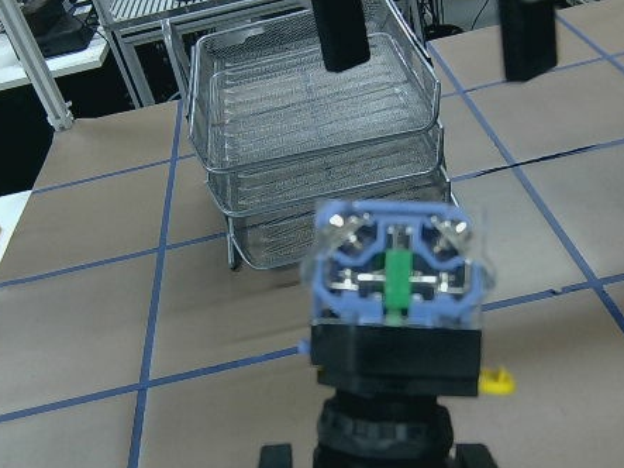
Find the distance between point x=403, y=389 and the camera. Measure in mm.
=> approximately 126 millimetres
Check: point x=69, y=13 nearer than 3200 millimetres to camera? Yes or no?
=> yes
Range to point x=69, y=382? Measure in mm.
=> approximately 703 millimetres
